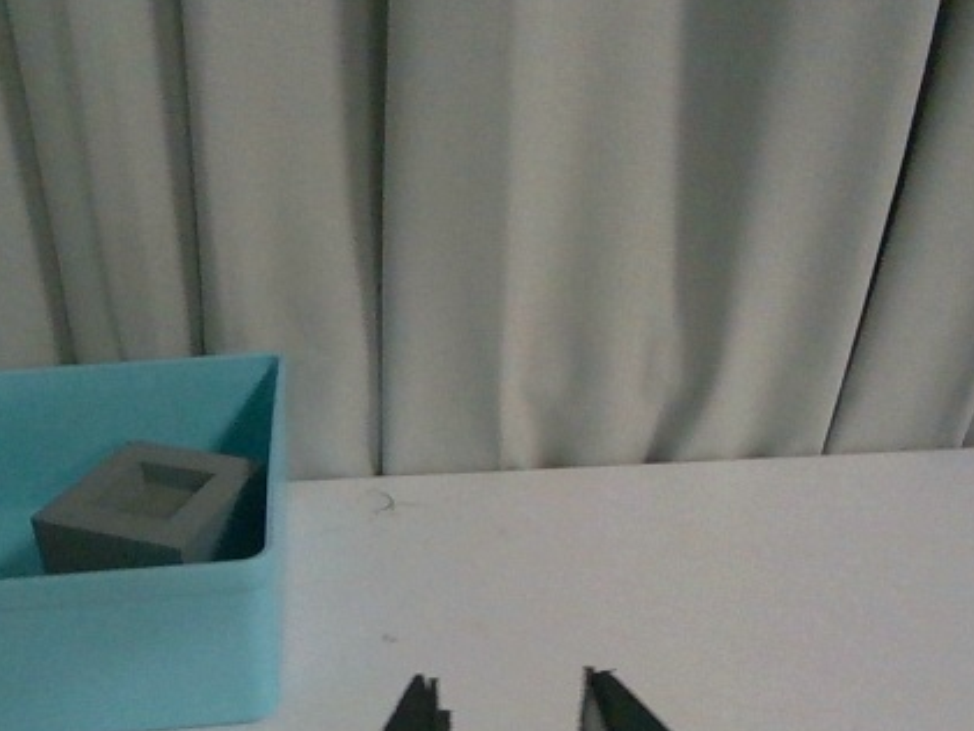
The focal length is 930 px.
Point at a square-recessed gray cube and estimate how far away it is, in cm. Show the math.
Position in the image: (156, 504)
Opposite edges: (39, 512), (238, 498)
Size in the image = sqrt((238 - 39)**2 + (512 - 498)**2) = 199 px
Actual size ~ 10.2 cm
Depth = focal length * actual size / size in the image = 930 * 10.2 / 199 = 47.7 cm
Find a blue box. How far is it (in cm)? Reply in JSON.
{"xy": [12, 650], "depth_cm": 41.2}
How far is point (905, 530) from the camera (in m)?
0.59
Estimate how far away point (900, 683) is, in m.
0.48
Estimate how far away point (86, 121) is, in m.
0.51
